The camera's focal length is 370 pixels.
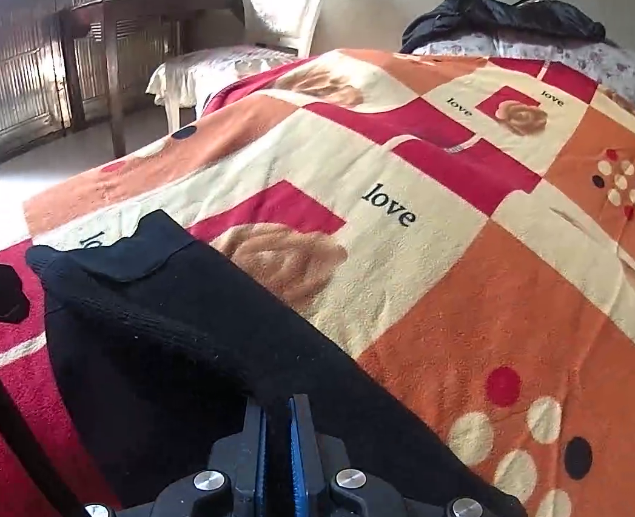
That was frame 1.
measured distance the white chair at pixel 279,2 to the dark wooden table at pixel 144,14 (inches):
22.3
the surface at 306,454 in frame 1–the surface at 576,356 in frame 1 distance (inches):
9.8
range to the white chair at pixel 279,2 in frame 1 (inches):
52.6
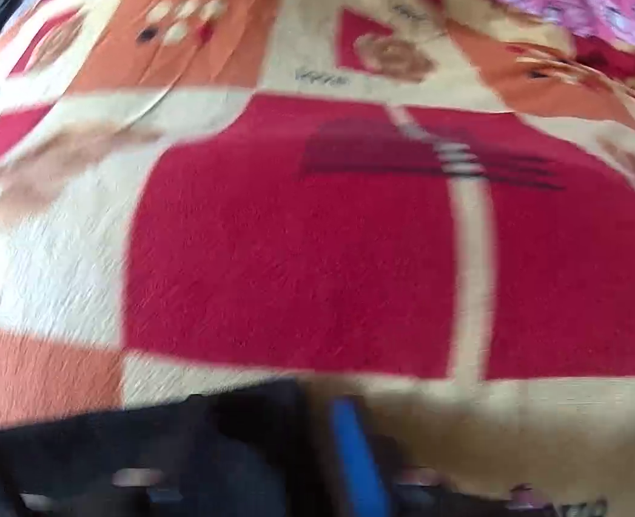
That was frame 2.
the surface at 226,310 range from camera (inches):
5.1
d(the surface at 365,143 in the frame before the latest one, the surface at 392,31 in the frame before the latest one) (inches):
47.9
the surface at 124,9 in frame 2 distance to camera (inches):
16.5
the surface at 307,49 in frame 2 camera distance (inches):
16.3
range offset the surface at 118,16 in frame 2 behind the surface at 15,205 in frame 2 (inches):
10.2
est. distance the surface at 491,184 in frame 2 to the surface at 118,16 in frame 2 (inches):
22.1
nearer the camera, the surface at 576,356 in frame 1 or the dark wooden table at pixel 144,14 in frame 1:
surface at 576,356 in frame 1
